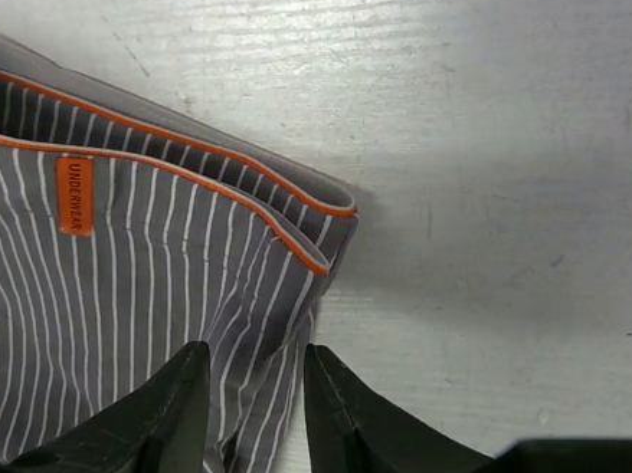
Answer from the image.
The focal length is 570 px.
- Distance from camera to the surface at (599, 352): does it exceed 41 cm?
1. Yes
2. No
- 2.
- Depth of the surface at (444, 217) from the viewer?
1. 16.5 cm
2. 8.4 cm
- 1.
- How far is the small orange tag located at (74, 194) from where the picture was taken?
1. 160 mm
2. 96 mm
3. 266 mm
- 1.
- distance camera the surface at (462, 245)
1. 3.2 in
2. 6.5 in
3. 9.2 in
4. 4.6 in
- 2.
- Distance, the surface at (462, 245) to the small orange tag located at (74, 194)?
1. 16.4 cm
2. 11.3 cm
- 2.
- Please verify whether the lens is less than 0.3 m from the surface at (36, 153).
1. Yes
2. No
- 1.
